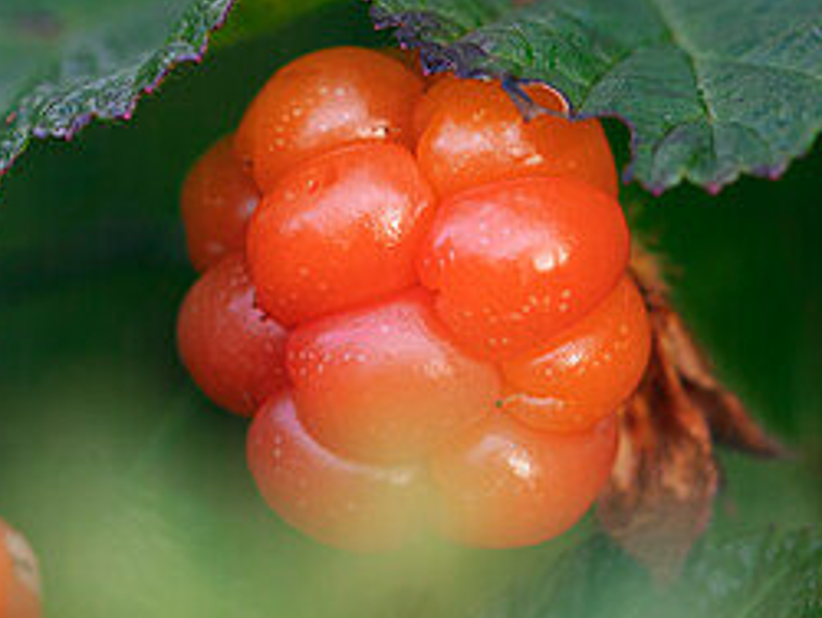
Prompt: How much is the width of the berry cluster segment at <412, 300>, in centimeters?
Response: around 1.6 cm

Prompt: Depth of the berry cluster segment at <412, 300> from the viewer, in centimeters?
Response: around 14.0 cm

